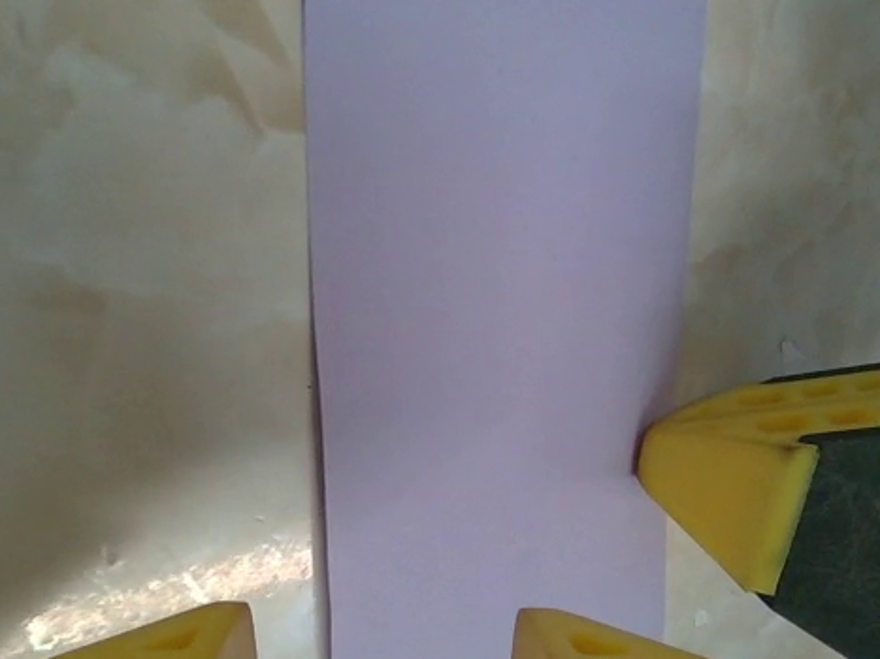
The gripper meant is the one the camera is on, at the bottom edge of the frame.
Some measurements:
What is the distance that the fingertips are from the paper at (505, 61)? Approx. 4.0 inches.
